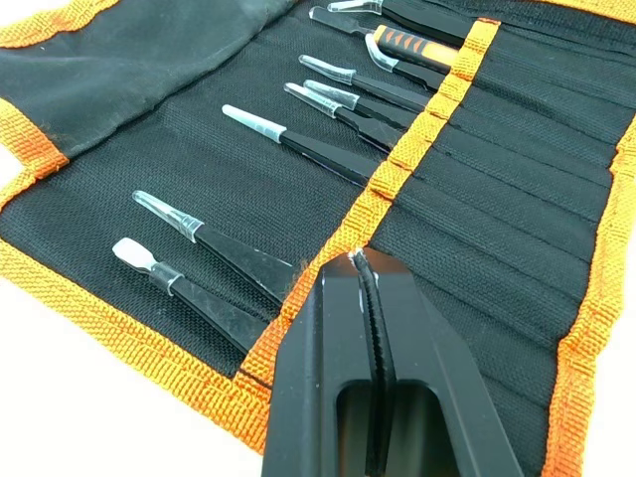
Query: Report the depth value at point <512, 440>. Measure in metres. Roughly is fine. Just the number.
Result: 0.09
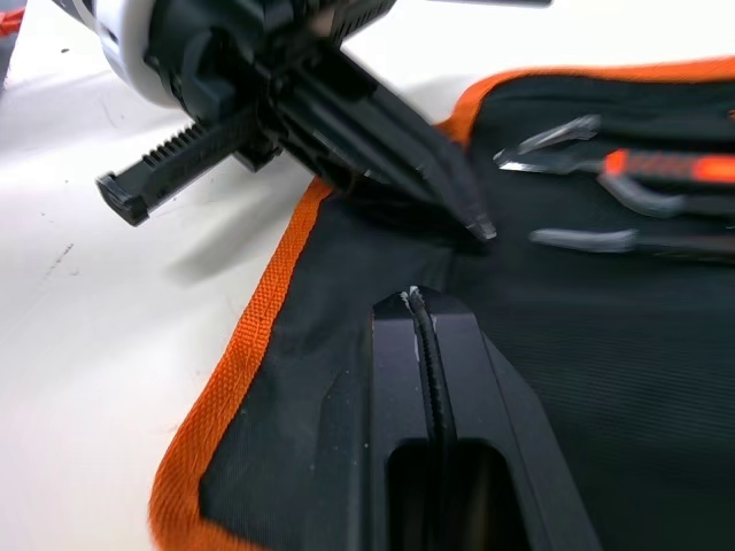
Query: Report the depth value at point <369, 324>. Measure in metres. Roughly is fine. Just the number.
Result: 0.08
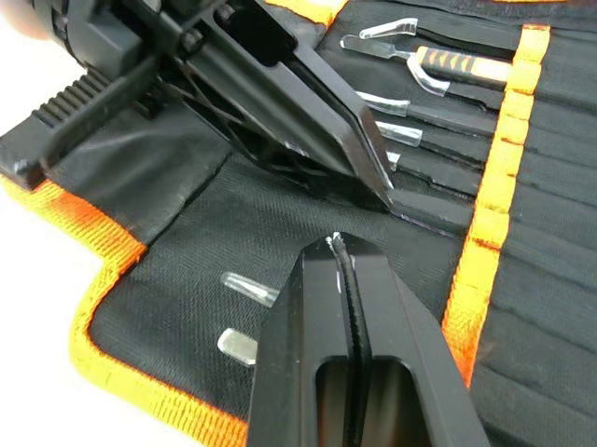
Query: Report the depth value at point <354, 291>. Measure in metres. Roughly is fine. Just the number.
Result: 0.07
